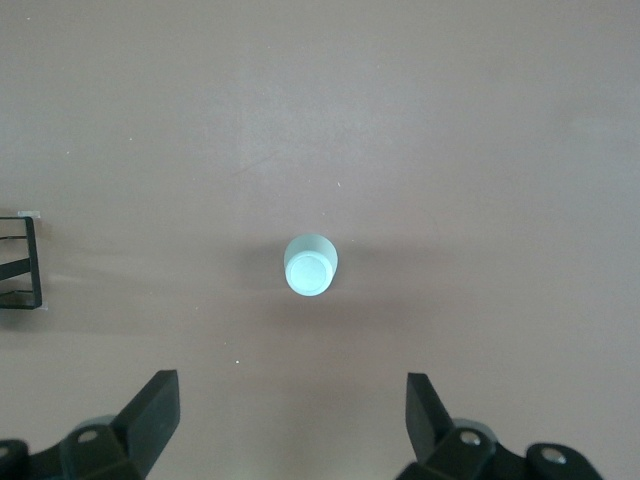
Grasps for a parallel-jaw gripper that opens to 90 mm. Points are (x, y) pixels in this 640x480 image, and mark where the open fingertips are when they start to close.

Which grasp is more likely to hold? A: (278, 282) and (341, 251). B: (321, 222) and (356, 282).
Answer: A

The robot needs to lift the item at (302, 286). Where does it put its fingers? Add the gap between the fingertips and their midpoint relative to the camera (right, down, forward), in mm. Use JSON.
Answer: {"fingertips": [[279, 261], [340, 267]], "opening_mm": 78, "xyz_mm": [-16, 29, 490]}

